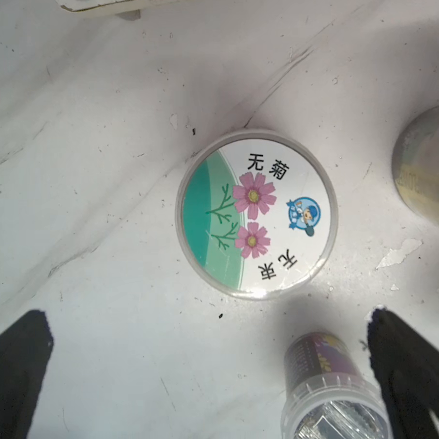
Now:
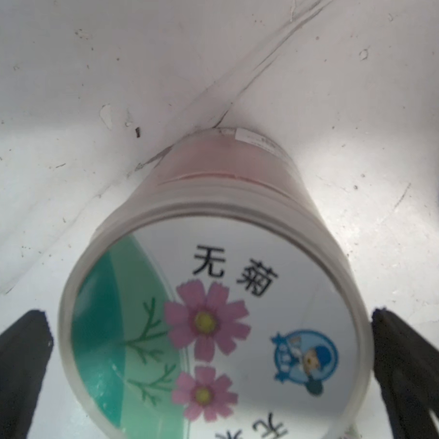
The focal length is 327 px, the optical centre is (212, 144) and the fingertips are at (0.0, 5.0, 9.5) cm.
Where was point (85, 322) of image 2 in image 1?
[190, 201]
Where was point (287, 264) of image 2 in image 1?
[293, 162]
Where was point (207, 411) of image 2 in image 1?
[253, 251]
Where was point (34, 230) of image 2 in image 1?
[117, 202]
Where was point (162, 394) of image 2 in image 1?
[230, 242]
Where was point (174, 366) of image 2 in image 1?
[237, 223]
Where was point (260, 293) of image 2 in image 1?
[280, 177]
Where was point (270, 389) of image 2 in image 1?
[287, 234]
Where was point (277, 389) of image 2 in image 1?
[290, 233]
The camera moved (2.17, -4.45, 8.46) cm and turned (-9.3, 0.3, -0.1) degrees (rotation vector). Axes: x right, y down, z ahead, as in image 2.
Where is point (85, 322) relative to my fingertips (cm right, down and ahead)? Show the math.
Same point in image 1: (190, 201)
Lens distortion: small
Corrected for the turn = (190, 201) rotated by (9.3, -0.3, 0.1) degrees = (189, 147)
Shift in y = 147 - 322 = -175 px
Pixels from centre = 147 - 144 = 3 px
Depth = (focal length * move down - pixels from centre * move ahead) / shift = (327 * (-4.45) - 3 * 8.46) / (-175) = (-1455.15 - 25.38) / (-175) = -1480.53 / (-175) = 8.5 cm
Right of the camera ~ -3.3 cm
Down from the camera ~ 4.3 cm
Offset = (right, down, depth) - fingertips = (-3.3, 4.3, 8.5) - (0.0, 5.0, 9.5) = (-3.3, -0.7, -1.0) cm
Is that point where the fingertips would close? maybe
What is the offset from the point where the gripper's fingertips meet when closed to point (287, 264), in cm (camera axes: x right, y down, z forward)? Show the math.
Same point in image 1: (293, 162)
Lens distortion: small
Corrected for the turn = (293, 162) rotated by (9.3, -0.3, 0.1) degrees = (292, 109)
Shift in y = 109 - 264 = -155 px
Pixels from centre = 109 - 144 = -35 px
Depth = (focal length * move down - pixels from centre * move ahead) / shift = (327 * (-4.45) - (-35) * 8.46) / (-155) = (-1455.15 - (-296.1)) / (-155) = -1159.05 / (-155) = 7.5 cm
Right of the camera = (x - centre x) * depth / focal length = (287 - 212) * 7.5 / 327 = 1.7 cm
Down from the camera = (y - centre y) * depth / focal length = (264 - 144) * 7.5 / 327 = 2.8 cm
Offset = (right, down, depth) - fingertips = (1.7, 2.8, 7.5) - (0.0, 5.0, 9.5) = (1.7, -2.2, -2.0) cm
Is that point where the fingertips would close? no
